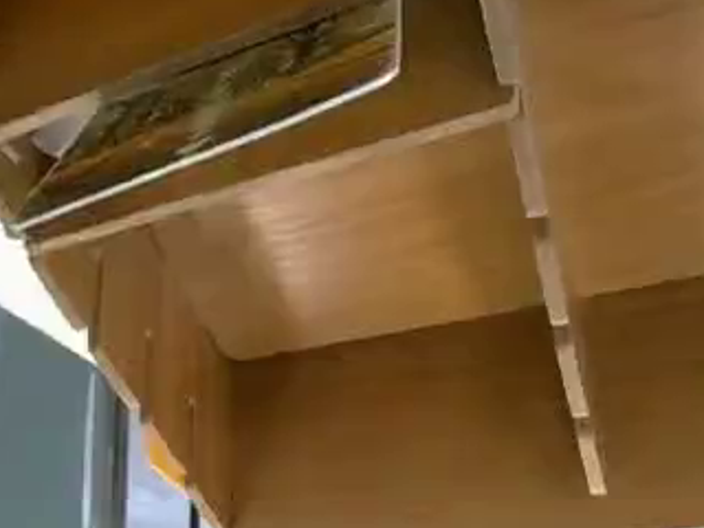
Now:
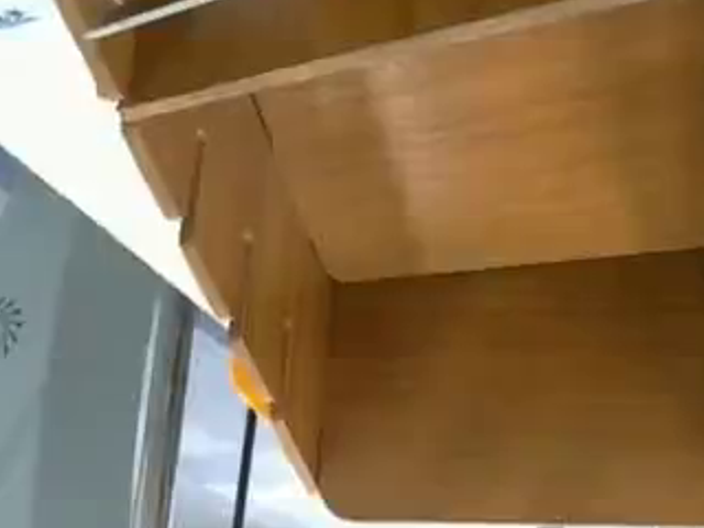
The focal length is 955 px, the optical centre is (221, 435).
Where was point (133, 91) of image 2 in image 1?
[34, 231]
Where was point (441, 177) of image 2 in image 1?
[308, 267]
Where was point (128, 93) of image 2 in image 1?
[31, 233]
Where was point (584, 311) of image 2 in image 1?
[442, 369]
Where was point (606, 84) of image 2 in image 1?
[429, 185]
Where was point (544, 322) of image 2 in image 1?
[411, 381]
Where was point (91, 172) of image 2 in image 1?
[11, 275]
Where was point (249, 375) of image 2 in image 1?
[161, 450]
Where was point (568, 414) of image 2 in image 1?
[438, 458]
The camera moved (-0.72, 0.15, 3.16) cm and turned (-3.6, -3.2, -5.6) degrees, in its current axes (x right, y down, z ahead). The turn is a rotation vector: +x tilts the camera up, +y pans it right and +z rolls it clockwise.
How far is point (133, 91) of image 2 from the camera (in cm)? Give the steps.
Match in image 1: (34, 231)
Lens distortion: small
With the camera's turn undone = (34, 231) rotated by (3.6, 3.2, 5.6) degrees = (110, 155)
Disparity in y = 155 - 91 = 64 px
Pixels from centre = 155 - 435 = -280 px
Depth = (focal length · move down - pixels from centre · move ahead) / disparity = (955 · 0.15 - (-280) · 3.16) / 64 = (143.25 - (-884.8)) / 64 = 1028.05 / 64 = 16.1 cm
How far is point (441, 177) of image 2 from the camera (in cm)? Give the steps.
Match in image 1: (308, 267)
Lens distortion: small
With the camera's turn undone = (308, 267) rotated by (3.6, 3.2, 5.6) degrees = (383, 215)
Disparity in x = 383 - 441 = -58 px
Pixels from centre = 383 - 221 = 162 px
Depth = (focal length · move right - pixels from centre · move ahead) / disparity = (955 · (-0.72) - 162 · 3.16) / (-58) = (-687.6 - 511.92) / (-58) = -1199.52 / (-58) = 20.7 cm
